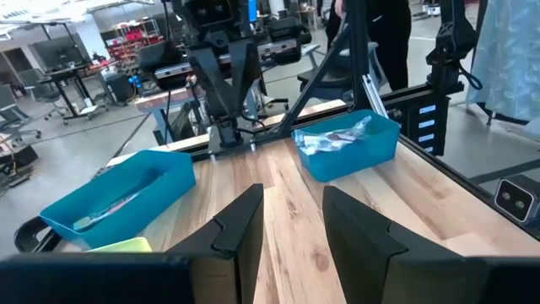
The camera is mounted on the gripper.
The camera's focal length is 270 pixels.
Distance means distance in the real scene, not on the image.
Can you measure the spot at column 87, row 162 to the spot at column 45, row 100?
Answer: About 2.49 m.
What's the distance to the spot at column 508, row 134 from the camera position?
Answer: About 1.98 m.
If I'm looking through this camera, how far away is the spot at column 45, row 100?
Answer: About 4.76 m.
